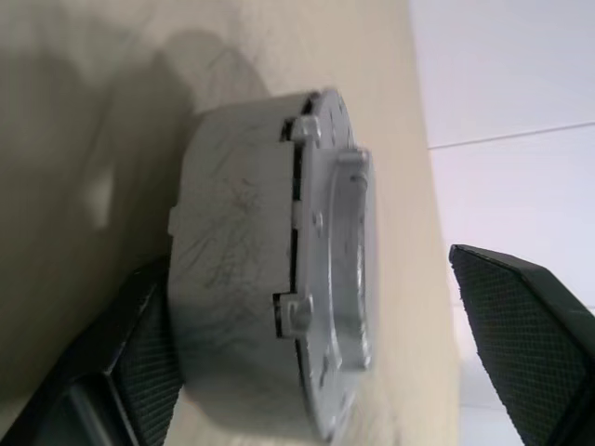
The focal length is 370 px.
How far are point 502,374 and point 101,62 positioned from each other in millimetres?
115

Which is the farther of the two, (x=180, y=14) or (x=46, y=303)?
(x=180, y=14)

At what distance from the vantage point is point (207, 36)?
0.392 ft

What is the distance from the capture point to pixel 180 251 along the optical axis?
2.92 inches

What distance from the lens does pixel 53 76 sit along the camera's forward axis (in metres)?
0.073

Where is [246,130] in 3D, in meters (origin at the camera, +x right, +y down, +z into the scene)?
(-0.013, -0.022, 0.084)

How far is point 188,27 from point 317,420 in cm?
11.4

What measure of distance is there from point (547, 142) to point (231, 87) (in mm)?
712

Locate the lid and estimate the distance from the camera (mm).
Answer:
(339, 261), 79 mm

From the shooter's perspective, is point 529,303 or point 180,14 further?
point 180,14

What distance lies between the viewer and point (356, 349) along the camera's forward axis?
3.42 inches

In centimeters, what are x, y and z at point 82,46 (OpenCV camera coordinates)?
(-4.9, -4.0, 7.9)

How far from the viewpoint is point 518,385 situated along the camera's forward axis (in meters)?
0.073

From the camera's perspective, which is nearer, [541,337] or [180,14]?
[541,337]

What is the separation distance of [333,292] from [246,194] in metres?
0.028

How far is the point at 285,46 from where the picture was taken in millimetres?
174

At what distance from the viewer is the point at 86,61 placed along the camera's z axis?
80 millimetres

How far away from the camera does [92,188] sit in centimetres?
8.1
